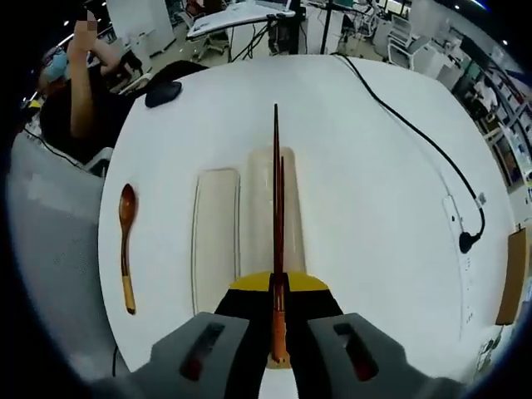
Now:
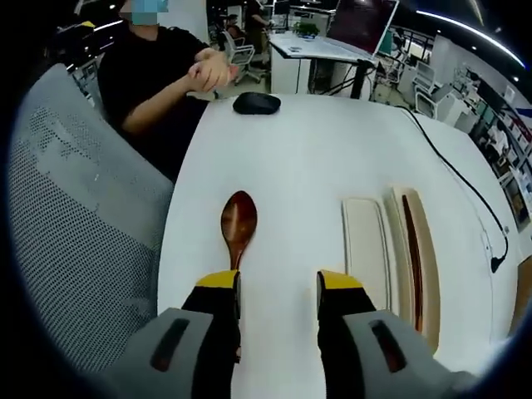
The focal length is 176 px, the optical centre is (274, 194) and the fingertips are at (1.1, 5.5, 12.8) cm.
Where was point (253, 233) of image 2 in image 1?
[134, 214]
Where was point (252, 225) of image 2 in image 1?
[132, 209]
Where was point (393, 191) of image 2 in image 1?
[251, 156]
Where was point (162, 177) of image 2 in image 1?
[95, 178]
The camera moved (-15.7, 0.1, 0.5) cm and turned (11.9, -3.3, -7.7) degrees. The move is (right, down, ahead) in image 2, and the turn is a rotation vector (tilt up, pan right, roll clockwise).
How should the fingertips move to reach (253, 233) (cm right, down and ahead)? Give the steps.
Match in image 1: (134, 214)
Lens distortion: too large to triangulate
Estimated depth: about 17.7 cm
Right of the camera = (x - centre x) * depth / focal length = (253 - 274) * 17.7 / 176 = -2.1 cm
Down from the camera = (y - centre y) * depth / focal length = (233 - 194) * 17.7 / 176 = 3.9 cm
Offset = (right, down, depth) - fingertips = (-2.1, 3.9, 17.7) - (1.1, 5.5, 12.8) = (-3.2, -1.6, 4.9) cm
Is that point where the fingertips would close? no
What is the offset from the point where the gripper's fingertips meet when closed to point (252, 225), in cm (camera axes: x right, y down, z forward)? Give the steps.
Match in image 1: (132, 209)
Lens distortion: too large to triangulate
Estimated depth: about 17.8 cm
Right of the camera = (x - centre x) * depth / focal length = (252 - 274) * 17.8 / 176 = -2.2 cm
Down from the camera = (y - centre y) * depth / focal length = (225 - 194) * 17.8 / 176 = 3.1 cm
Offset = (right, down, depth) - fingertips = (-2.2, 3.1, 17.8) - (1.1, 5.5, 12.8) = (-3.3, -2.4, 5.0) cm
Is that point where the fingertips would close? no
